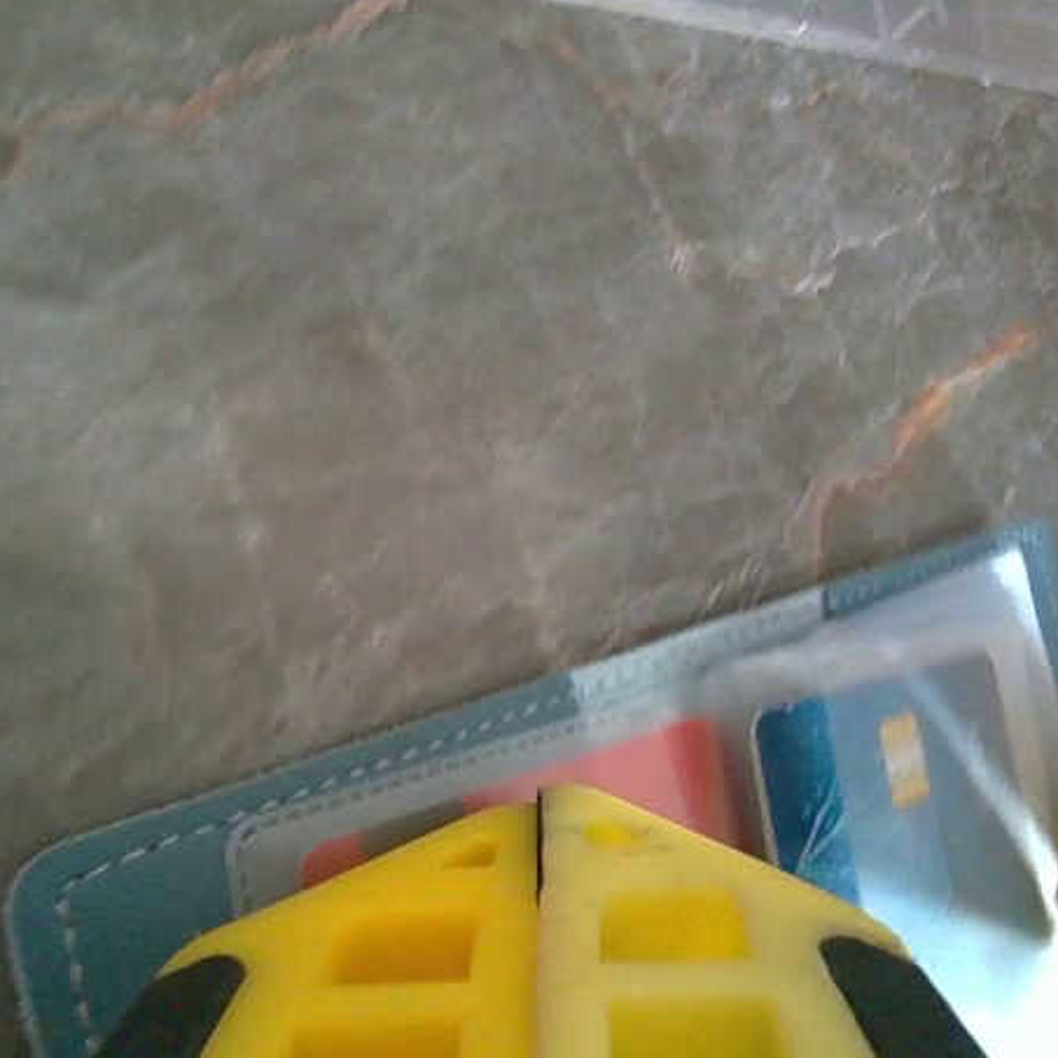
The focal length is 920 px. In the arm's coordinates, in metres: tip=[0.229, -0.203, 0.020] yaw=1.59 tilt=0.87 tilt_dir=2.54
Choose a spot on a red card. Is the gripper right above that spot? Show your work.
Red card: pixel (627, 767)
Where the gripper would land: (500, 828)
Error right in the picture ≈ 0.015 m
Error up in the picture ≈ 0.006 m
Picture right, in the arm's axes = (cos(yaw), sin(yaw)) = (cos(1.59), sin(1.59)) = (-0.019, 1.000)
Picture up, in the arm's axes = (-sin(yaw), cos(yaw)) = (-1.000, -0.019)
Move = error right × picture right + error up × picture up = 0.015 × (-0.019, 1.000) + 0.006 × (-1.000, -0.019) = (-0.006, 0.015) m
New position = tip + move = (0.229, -0.203) + (-0.006, 0.015) = (0.223, -0.188) m
Distance to move = √((-0.006)² + 0.015²) = 0.016 m
Lined up (within 0.02 m)? 0.016 < 0.02, so yes
